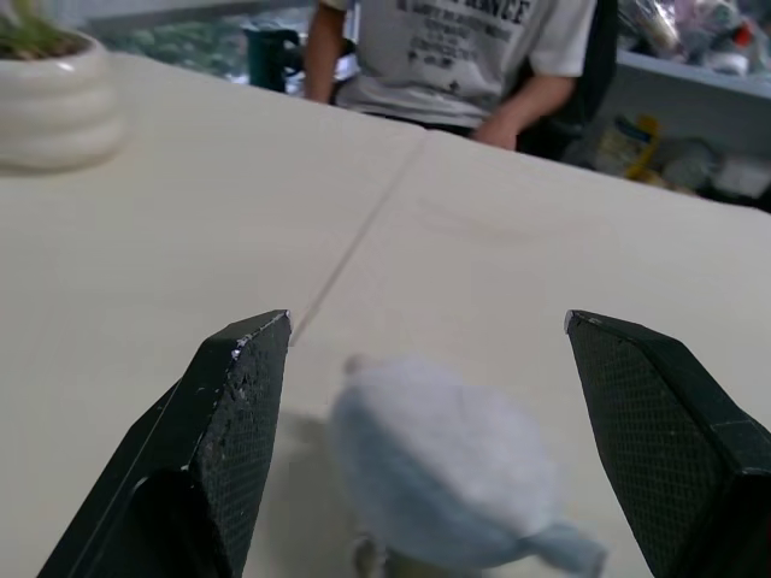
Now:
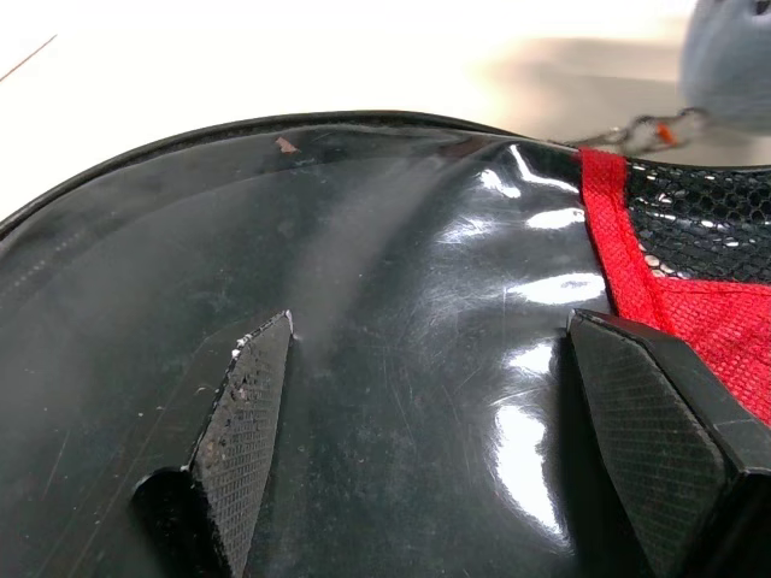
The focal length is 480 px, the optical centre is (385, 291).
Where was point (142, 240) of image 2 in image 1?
out of view
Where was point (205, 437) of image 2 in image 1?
on the gripper
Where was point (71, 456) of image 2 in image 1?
out of view
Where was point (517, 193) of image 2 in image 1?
out of view
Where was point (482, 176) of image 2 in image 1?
out of view
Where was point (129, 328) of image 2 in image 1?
out of view
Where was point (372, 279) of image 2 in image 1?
out of view
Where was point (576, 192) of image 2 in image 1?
out of view
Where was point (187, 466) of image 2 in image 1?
on the gripper
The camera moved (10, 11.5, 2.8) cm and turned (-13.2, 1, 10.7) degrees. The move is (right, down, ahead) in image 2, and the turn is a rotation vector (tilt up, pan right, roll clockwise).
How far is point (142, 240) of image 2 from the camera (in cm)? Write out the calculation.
Same point in image 1: out of view, so can't triangulate
Depth by eye ≈ 12.6 cm
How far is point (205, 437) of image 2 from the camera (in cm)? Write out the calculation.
Same point in image 1: it moves with the camera, so can't triangulate
Depth by eye ≈ 6.0 cm
